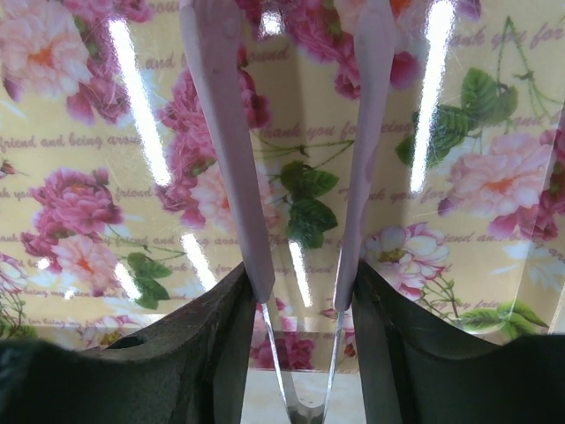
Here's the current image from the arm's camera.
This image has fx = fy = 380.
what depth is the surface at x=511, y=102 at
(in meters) about 0.105m
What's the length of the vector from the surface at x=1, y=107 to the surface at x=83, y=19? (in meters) about 0.048m
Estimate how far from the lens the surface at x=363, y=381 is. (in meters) about 0.116m
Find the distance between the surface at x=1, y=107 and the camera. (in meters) about 0.138m
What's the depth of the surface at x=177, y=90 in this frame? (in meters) about 0.122m
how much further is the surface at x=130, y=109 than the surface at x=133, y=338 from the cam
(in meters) about 0.051m
